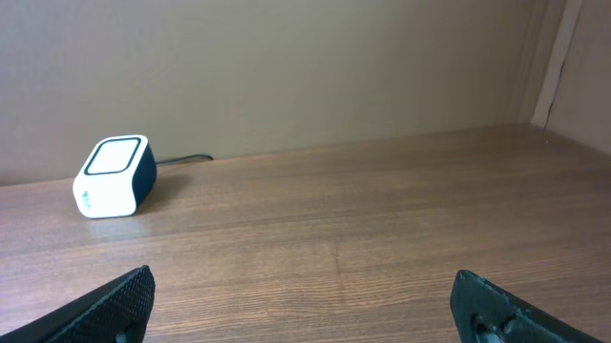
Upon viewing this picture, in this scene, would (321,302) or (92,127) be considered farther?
(92,127)

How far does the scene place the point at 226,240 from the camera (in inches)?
15.45

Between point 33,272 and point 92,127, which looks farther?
point 92,127

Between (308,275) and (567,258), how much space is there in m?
0.269

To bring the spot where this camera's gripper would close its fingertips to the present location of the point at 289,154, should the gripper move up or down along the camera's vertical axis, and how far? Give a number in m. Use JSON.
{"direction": "up", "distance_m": 0.065}

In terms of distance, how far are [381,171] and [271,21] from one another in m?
0.312

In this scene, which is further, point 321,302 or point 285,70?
point 285,70

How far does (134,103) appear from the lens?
56.1 centimetres

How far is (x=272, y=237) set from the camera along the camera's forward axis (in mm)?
390

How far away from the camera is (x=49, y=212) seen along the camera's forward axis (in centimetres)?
49.7

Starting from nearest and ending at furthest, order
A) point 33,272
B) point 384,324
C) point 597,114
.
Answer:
point 384,324, point 33,272, point 597,114

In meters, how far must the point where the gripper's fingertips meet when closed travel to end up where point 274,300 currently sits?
0.229

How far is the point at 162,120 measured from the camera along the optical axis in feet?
1.904

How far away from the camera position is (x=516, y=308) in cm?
6.8

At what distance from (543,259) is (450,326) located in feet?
0.470

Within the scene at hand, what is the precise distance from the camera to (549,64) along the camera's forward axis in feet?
1.954

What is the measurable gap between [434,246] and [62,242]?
48.6 cm

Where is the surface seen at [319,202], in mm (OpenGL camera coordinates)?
(24, -47, -452)

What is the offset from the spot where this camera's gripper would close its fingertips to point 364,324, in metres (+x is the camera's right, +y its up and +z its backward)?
(0.054, -0.101, -0.176)

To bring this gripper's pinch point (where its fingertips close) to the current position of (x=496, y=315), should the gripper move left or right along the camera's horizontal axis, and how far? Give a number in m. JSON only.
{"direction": "right", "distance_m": 0.046}

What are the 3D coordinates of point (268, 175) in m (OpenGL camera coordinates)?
(-0.059, -0.009, -0.541)

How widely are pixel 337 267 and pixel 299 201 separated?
142 millimetres

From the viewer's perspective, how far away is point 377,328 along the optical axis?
26.7cm

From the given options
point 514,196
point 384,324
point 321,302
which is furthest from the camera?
point 514,196

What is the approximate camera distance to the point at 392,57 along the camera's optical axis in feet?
1.856

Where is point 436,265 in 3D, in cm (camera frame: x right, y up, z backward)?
(14.1, -10.0, -32.4)

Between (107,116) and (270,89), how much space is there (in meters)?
0.306
